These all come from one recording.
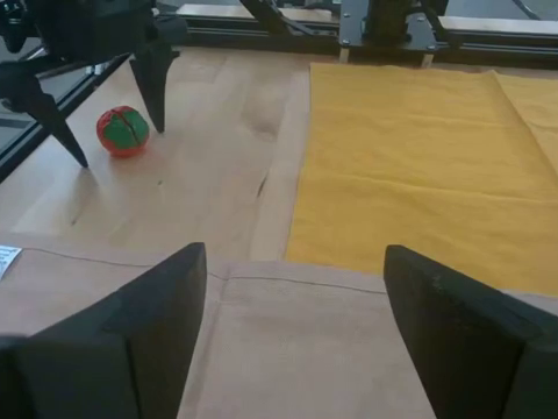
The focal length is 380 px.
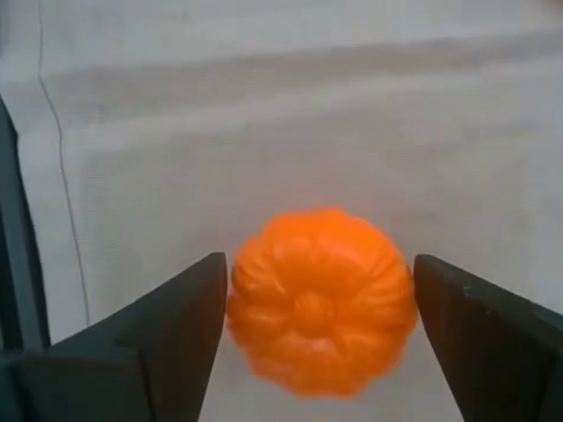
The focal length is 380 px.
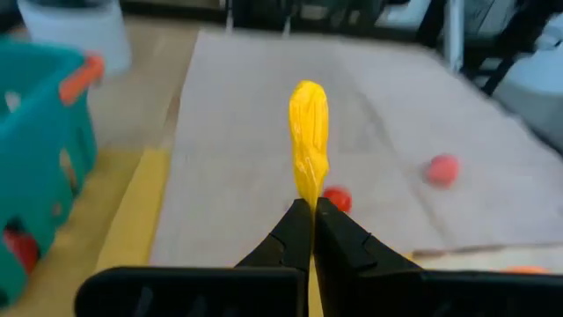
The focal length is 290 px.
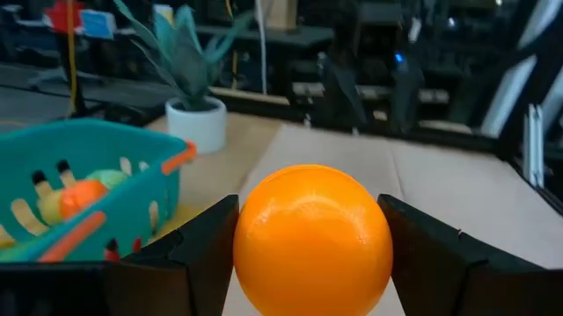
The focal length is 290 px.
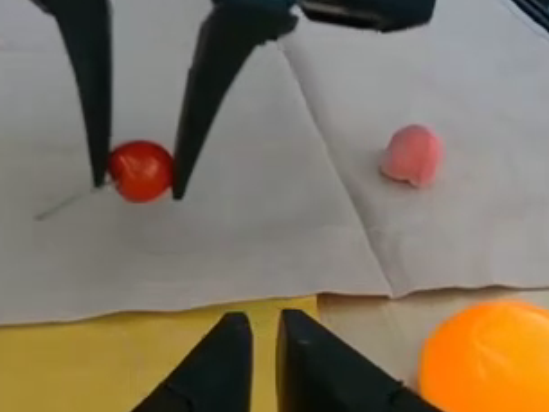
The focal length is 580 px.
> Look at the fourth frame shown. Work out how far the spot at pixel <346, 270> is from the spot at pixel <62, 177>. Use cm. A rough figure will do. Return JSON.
{"value_cm": 38}
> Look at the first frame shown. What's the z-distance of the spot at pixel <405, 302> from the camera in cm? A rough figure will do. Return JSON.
{"value_cm": 10}
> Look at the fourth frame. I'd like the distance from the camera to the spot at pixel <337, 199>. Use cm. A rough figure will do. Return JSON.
{"value_cm": 8}
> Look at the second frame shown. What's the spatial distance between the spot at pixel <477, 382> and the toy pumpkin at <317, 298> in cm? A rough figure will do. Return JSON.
{"value_cm": 4}
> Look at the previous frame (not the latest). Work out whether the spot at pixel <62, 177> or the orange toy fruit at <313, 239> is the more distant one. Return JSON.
{"value": "spot at pixel <62, 177>"}
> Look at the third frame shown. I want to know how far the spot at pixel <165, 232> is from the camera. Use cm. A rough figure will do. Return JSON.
{"value_cm": 21}
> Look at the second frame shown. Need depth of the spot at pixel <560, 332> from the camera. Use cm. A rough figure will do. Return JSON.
{"value_cm": 6}
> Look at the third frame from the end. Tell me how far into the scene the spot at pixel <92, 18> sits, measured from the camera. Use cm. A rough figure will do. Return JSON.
{"value_cm": 31}
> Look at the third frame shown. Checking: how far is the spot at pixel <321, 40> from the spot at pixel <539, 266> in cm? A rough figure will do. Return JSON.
{"value_cm": 47}
